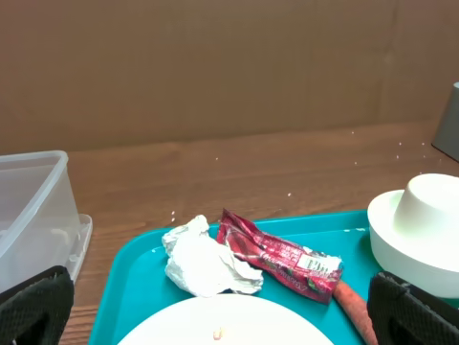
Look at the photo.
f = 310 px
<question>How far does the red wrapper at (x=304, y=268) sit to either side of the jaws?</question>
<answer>I'd say 7.9 cm right.</answer>
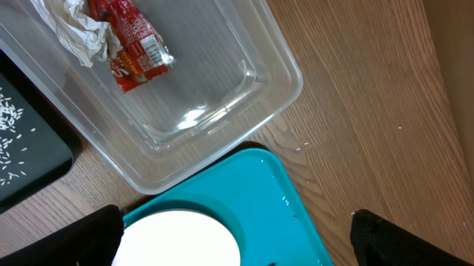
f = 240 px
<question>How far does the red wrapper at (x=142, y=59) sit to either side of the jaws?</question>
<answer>I'd say 10.3 cm left.</answer>
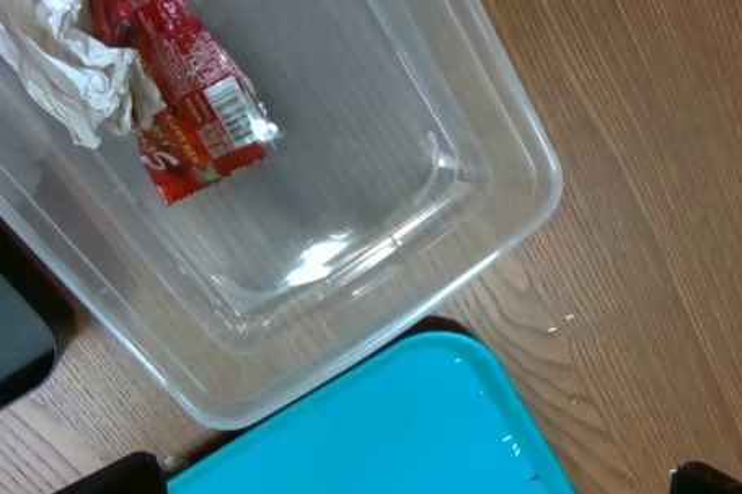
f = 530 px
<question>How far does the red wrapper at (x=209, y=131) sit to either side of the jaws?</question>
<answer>I'd say 10.3 cm left.</answer>
